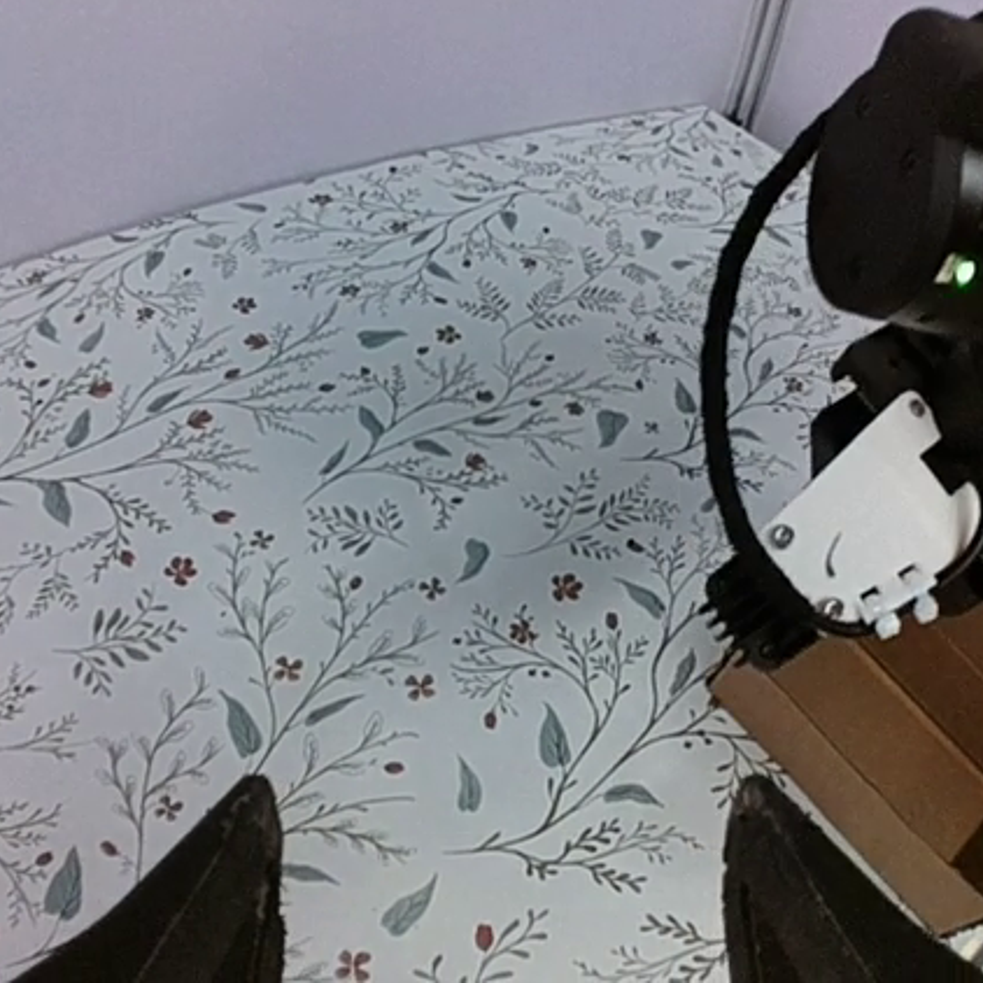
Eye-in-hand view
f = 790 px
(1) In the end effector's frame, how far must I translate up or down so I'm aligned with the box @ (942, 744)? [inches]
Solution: 8.6 down
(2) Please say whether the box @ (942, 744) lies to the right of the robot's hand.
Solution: yes
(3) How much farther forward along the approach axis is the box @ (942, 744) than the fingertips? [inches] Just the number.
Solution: 7.2
